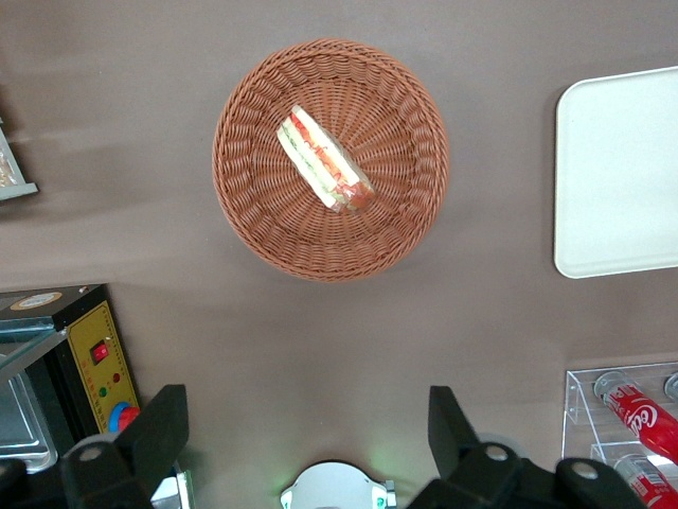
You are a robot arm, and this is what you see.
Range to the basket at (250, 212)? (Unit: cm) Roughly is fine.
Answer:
Roughly 55 cm.
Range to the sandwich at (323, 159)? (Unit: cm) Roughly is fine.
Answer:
Roughly 46 cm.
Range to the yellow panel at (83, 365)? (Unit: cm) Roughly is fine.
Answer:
Roughly 56 cm.
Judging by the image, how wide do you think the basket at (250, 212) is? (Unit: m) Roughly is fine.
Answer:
Roughly 0.29 m.
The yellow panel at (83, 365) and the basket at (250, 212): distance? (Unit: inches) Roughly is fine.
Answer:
Roughly 12 in.
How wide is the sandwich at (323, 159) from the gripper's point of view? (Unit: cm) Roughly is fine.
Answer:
Roughly 5 cm.
